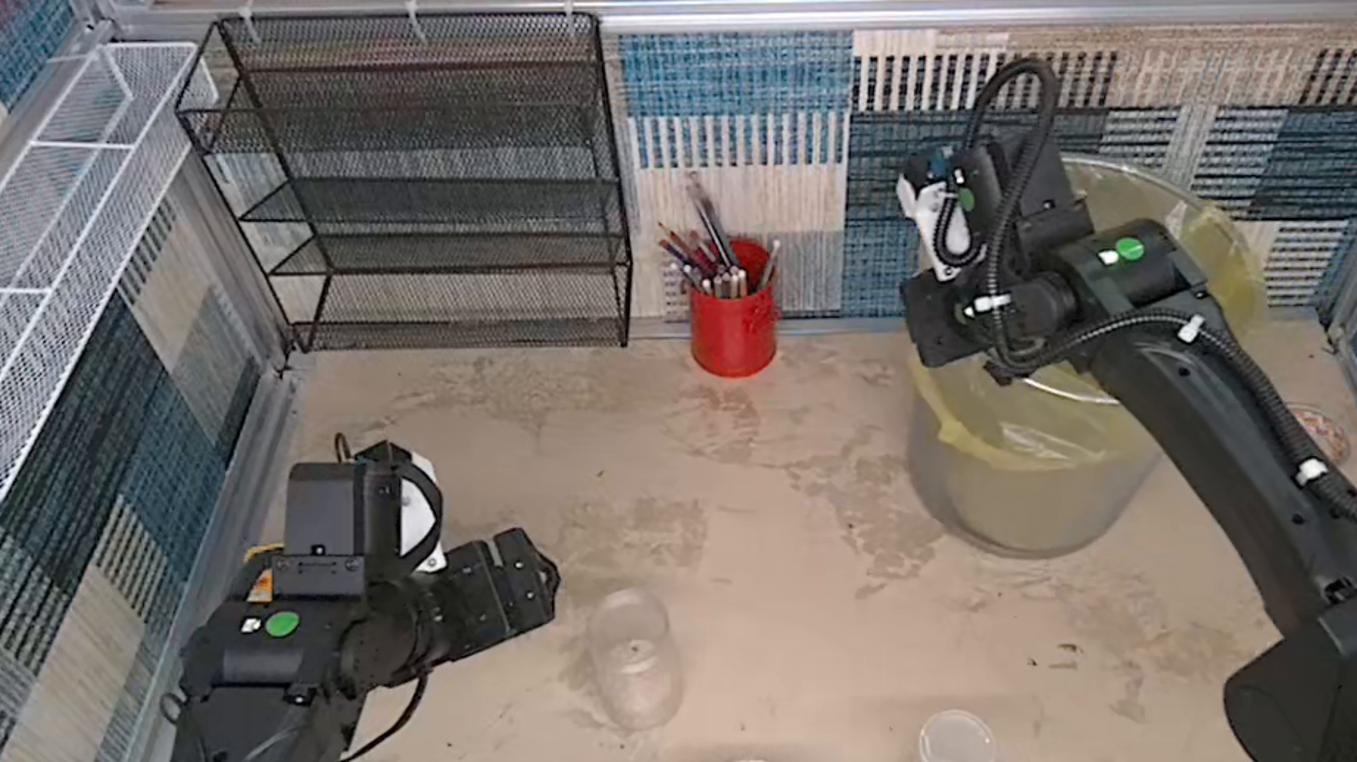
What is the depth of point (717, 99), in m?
1.059
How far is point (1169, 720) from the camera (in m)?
0.944
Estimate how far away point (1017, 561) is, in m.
1.047
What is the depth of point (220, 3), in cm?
94.3
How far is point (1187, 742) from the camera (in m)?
0.937
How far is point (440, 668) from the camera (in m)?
0.724
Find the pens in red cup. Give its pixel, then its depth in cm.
(702, 262), 114.2 cm
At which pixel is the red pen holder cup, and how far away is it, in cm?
(732, 334), 116.0 cm
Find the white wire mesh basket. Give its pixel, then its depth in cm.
(128, 118), 93.7 cm
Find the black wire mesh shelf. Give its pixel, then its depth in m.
(415, 181), 1.124 m
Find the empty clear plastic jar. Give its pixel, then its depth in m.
(640, 683), 0.916 m
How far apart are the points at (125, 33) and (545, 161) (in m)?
0.369
